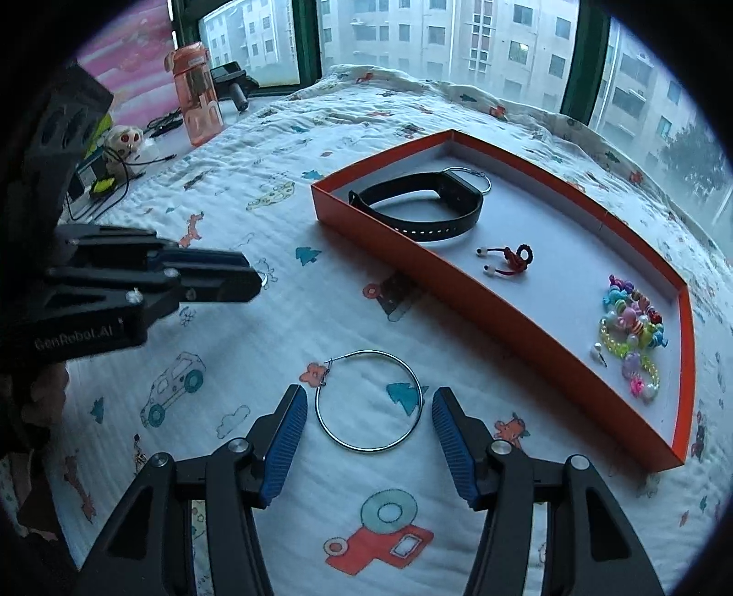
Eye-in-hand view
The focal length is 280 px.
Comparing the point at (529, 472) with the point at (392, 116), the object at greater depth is the point at (392, 116).
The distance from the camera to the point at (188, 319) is 152 mm.
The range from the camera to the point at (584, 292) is 159 mm.
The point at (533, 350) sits 121 mm from the camera.
